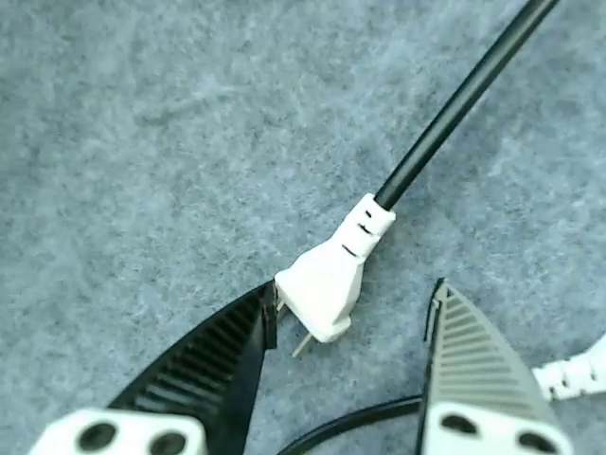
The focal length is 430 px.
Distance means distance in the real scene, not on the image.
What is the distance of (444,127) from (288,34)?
0.05 meters

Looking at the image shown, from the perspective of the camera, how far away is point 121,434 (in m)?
0.07

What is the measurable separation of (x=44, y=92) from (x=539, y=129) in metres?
0.14

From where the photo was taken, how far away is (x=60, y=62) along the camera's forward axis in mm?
123

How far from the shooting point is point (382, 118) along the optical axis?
116 mm

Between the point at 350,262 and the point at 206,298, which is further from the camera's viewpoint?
the point at 206,298

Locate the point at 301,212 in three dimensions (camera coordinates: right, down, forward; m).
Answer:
(-0.001, -0.004, 0.125)

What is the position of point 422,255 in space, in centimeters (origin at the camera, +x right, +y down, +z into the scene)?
(3.4, 0.8, 12.4)

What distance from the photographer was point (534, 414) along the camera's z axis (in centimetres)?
7.5

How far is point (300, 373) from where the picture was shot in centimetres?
13.7

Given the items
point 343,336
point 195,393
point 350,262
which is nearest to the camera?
point 195,393

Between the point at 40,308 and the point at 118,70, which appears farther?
the point at 40,308

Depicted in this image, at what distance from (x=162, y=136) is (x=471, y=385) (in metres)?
0.10

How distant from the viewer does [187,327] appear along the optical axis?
5.40 inches

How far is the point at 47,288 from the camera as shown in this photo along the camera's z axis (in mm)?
140

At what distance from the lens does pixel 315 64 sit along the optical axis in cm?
11.5

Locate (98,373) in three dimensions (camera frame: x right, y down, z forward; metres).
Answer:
(-0.069, 0.049, 0.145)

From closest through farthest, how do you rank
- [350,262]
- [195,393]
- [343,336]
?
[195,393]
[350,262]
[343,336]

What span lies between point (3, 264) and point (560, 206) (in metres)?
0.17

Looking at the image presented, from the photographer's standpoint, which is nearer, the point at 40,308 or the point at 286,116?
the point at 286,116

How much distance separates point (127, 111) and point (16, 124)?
0.118 ft

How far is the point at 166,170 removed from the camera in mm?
127

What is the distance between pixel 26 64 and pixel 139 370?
10.0 cm
